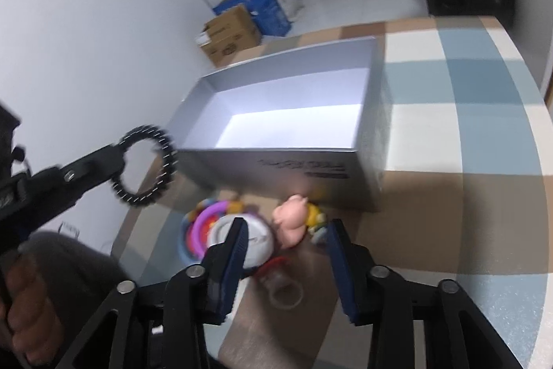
Q: How much does the pink pig charm measure along its longest side?
A: 3.1 centimetres
Q: distance camera the grey box
A: 21.8 centimetres
